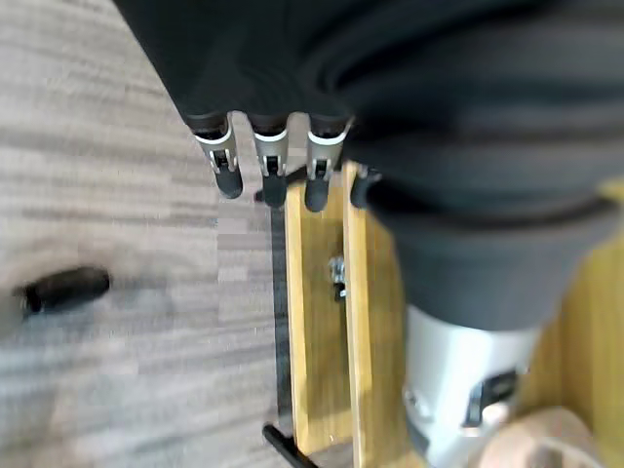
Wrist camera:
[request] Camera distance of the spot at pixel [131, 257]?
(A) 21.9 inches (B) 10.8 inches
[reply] (A)
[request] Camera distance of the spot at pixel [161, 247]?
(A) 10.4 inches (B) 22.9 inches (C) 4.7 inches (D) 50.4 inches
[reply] (B)
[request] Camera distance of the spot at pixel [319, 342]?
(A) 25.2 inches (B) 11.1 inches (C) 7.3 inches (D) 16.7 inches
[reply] (A)
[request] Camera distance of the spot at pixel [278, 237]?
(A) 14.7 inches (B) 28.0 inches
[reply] (B)
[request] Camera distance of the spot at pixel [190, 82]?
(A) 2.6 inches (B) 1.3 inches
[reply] (A)
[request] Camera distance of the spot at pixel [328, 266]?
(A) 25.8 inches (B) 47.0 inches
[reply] (A)
